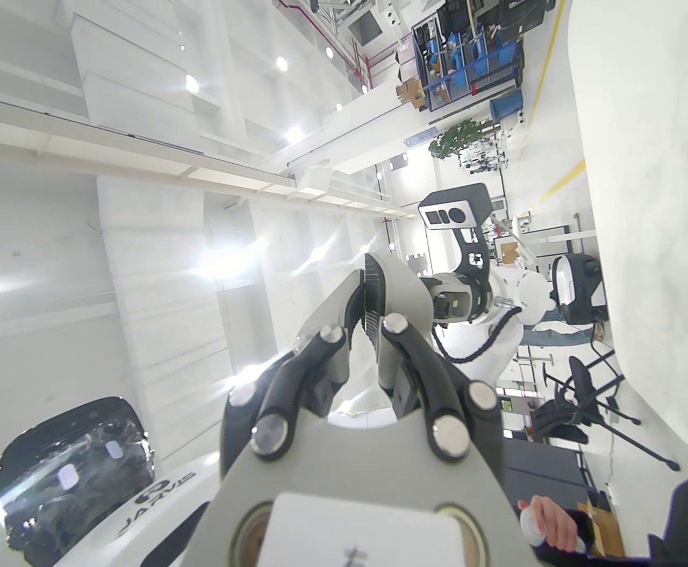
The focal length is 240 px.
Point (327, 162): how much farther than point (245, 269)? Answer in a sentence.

Point (327, 162) sits 3.9 ft further back.

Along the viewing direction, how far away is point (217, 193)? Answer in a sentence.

It's roughly 14.7 ft from the lens.

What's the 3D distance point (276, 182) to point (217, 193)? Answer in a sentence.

I'd say 3.6 ft.

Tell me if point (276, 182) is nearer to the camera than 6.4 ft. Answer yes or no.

no

